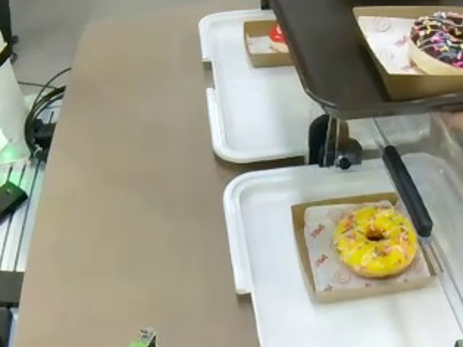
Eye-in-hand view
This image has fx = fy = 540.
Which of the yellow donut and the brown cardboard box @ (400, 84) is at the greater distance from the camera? The yellow donut.
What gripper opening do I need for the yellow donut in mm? 92 millimetres.
